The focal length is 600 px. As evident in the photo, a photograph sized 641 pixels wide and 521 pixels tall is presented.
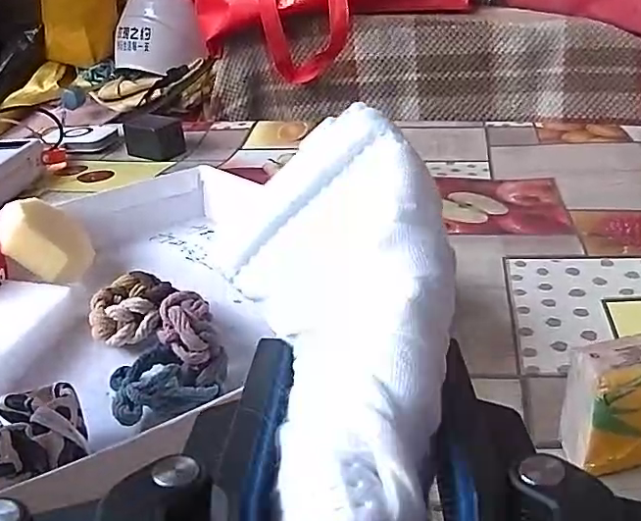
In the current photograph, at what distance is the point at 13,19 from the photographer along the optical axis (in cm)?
111.3

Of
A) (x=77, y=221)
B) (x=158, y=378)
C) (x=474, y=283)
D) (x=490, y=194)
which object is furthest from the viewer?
(x=490, y=194)

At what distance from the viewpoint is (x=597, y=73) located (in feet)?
2.20

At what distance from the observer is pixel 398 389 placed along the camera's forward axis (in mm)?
92

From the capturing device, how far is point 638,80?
2.133 ft

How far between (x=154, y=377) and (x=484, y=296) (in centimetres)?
19.3

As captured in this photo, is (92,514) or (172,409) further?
(172,409)

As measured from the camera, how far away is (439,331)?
0.10m

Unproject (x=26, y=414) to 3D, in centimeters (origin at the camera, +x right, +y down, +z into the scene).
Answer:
(-11.7, 6.3, 21.7)

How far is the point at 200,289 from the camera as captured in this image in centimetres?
36.7

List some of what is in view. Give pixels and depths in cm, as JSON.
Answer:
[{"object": "white towel", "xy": [356, 282], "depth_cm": 10.7}]

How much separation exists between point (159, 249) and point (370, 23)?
19.16 inches

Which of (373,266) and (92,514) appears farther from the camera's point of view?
(373,266)

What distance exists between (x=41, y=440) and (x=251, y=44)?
711mm

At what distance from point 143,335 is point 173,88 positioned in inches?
28.09

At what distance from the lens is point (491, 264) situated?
37.8 cm

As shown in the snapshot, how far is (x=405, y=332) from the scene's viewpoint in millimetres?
98

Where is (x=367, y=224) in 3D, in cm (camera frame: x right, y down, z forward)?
(0.8, -0.6, 10.9)
